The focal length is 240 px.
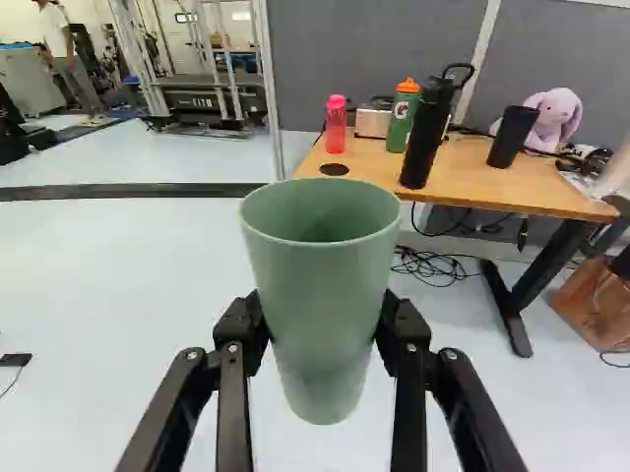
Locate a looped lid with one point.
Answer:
[425, 136]

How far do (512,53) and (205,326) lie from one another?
1.665 metres

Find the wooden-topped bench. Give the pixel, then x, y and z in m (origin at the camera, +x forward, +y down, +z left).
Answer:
(373, 167), at (0.740, -0.246, -0.157)

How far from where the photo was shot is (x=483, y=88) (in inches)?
36.44

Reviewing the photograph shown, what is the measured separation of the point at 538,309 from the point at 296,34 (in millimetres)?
1640

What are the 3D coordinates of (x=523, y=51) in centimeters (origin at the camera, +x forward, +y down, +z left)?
(83.1, -71.4, -73.4)

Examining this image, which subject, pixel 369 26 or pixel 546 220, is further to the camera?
pixel 546 220

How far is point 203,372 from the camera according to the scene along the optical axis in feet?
0.375

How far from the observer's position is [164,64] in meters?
5.880

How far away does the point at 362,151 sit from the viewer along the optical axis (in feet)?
2.759

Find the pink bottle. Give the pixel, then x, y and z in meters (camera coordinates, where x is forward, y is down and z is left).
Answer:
(335, 131), at (0.775, -0.378, -0.038)

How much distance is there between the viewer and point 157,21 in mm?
5283

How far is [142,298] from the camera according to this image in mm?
1187

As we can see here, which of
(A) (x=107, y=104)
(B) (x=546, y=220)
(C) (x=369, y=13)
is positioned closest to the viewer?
(C) (x=369, y=13)

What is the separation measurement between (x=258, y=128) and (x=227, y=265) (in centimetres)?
278.2

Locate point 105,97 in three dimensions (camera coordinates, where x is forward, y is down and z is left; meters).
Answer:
(4.391, -2.850, 4.197)

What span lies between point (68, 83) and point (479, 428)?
5.526 m

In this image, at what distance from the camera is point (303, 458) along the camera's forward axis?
718mm

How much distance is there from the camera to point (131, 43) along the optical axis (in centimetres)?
256.1

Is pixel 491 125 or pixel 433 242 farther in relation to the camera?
pixel 433 242
